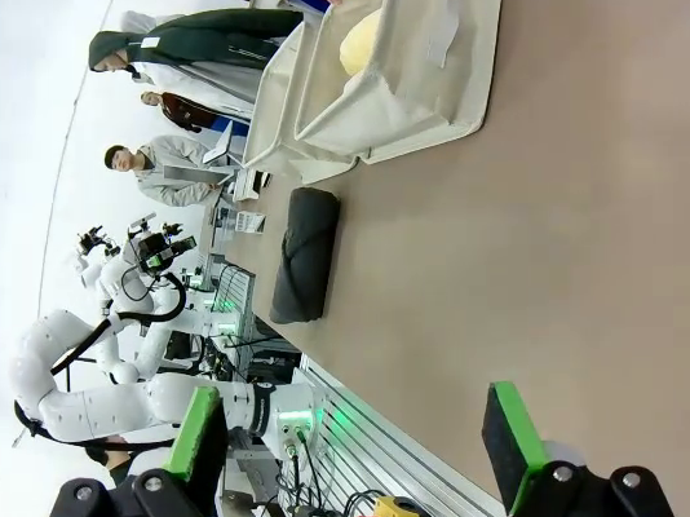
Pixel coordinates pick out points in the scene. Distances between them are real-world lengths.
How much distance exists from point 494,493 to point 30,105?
5.429 meters

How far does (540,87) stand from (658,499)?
37.4cm

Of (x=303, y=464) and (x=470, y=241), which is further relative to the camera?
(x=303, y=464)

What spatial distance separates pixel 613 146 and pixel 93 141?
5.082 meters

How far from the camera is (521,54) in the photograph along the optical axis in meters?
0.397

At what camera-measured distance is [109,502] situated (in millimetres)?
85

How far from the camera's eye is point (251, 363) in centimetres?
213.9

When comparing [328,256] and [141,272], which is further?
[141,272]

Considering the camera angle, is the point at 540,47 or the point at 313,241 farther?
the point at 313,241

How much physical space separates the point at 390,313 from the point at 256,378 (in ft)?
5.570

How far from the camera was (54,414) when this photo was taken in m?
0.836

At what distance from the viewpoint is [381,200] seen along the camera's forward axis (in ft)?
2.040

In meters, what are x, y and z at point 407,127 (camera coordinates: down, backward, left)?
(-0.138, -0.472, -0.065)

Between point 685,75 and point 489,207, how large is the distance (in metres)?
0.217

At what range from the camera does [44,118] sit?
13.470ft

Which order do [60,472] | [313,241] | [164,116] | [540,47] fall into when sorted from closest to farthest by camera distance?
[540,47], [313,241], [60,472], [164,116]

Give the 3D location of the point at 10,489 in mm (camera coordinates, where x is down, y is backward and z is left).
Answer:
(1989, -2985, 2984)

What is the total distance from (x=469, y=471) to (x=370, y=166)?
452mm

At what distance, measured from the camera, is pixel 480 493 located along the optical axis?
544mm

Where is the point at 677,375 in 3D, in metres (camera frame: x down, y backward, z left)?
(0.068, -0.221, -0.197)

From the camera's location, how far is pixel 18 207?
12.985 ft

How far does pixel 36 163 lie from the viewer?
13.318 feet

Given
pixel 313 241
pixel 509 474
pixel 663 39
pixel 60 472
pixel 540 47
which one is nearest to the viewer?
pixel 509 474
